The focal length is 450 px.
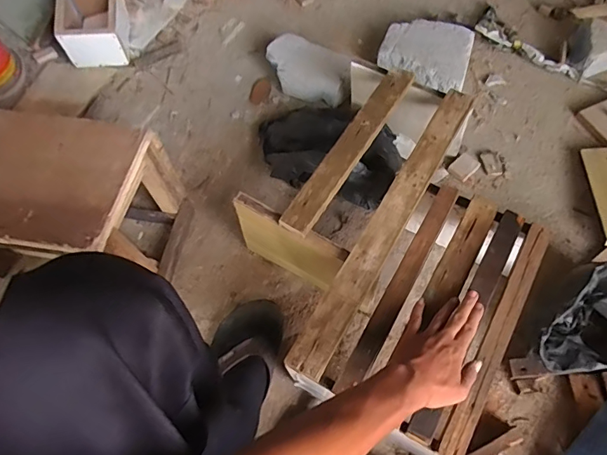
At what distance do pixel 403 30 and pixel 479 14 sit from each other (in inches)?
9.39

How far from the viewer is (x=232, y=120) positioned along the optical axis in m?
1.023

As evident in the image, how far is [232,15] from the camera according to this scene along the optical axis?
1210mm

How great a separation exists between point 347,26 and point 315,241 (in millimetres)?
706

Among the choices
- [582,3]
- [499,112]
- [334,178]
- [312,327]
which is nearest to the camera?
[312,327]

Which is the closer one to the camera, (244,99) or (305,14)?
(244,99)

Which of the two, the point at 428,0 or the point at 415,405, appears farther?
the point at 428,0

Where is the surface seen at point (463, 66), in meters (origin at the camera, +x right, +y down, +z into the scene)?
(0.353, -0.354, 0.959)

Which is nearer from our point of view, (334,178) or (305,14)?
(334,178)

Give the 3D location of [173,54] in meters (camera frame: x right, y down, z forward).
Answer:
(-0.312, -0.421, 1.141)

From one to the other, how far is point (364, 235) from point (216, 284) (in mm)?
312

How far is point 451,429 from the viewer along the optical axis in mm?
538

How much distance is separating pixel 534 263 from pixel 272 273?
1.462 ft

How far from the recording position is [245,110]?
1.034m

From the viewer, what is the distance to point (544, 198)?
0.854 metres

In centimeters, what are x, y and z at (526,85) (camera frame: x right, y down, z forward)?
(51.4, -32.6, 99.0)

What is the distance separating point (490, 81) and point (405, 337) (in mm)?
711

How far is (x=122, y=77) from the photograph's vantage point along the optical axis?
1112mm

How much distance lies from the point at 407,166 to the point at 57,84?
86.4cm

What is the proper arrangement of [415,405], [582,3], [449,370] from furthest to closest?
[582,3]
[449,370]
[415,405]

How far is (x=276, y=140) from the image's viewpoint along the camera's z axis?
935mm

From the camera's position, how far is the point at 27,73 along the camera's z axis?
3.714ft

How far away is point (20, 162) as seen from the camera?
0.757m
